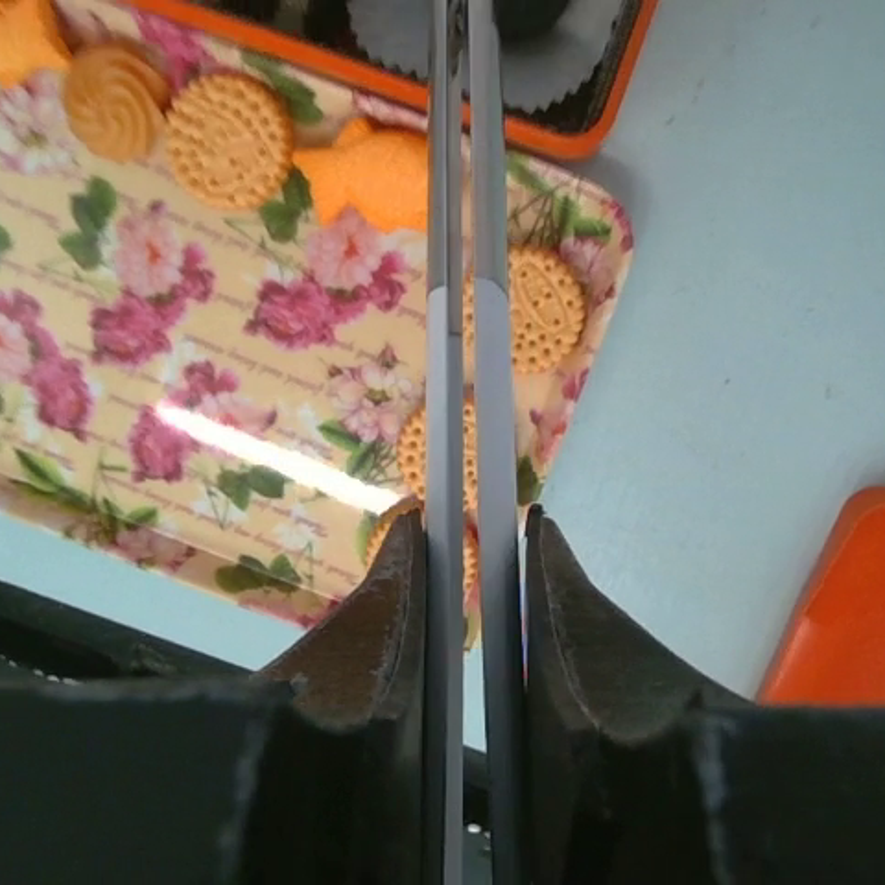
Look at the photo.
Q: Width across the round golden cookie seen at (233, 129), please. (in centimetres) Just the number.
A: 4.7
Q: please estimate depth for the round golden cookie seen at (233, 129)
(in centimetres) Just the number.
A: 29.1
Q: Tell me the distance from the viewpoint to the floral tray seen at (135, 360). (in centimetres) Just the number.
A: 32.9
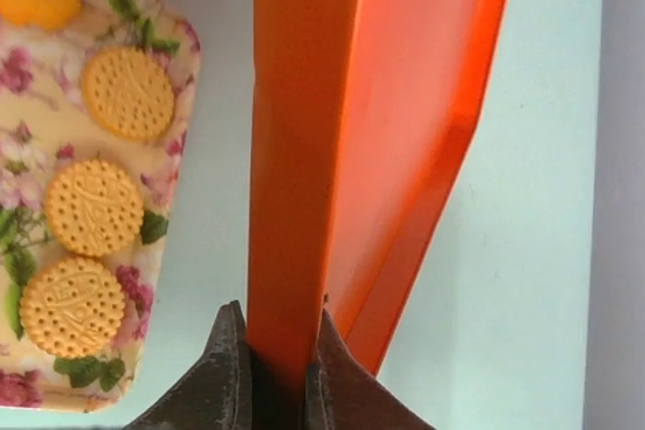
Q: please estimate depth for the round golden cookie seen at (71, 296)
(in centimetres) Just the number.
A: 27.7
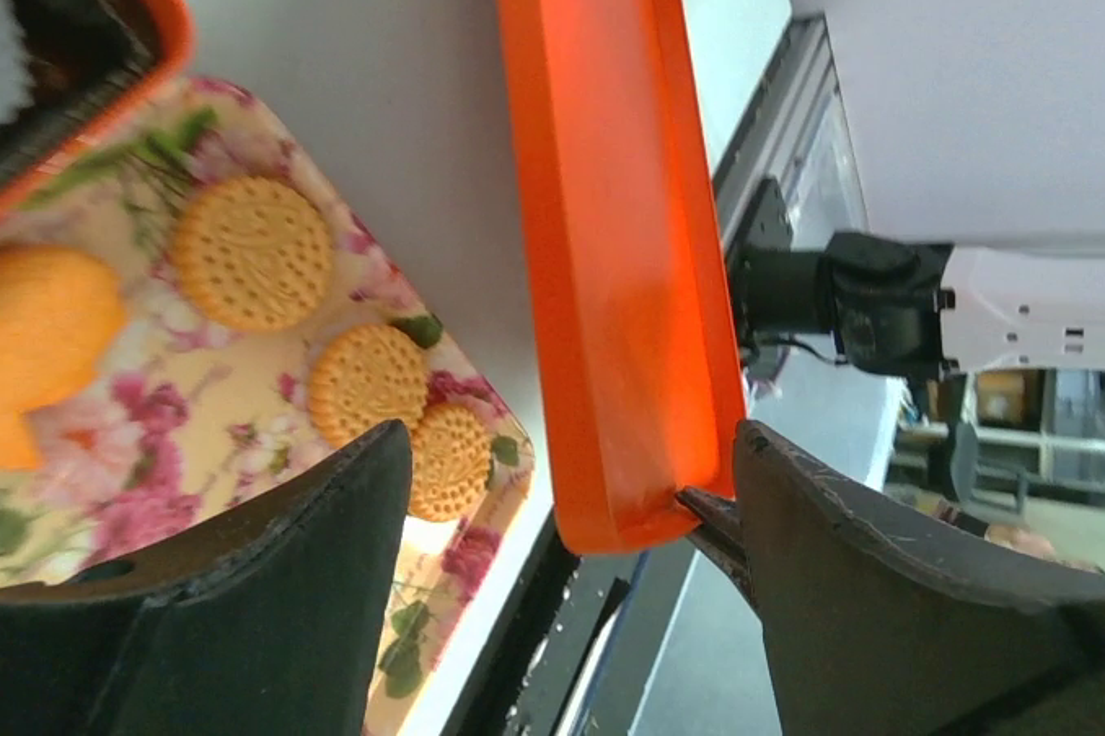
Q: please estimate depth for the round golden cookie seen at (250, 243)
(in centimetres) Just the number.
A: 21.1
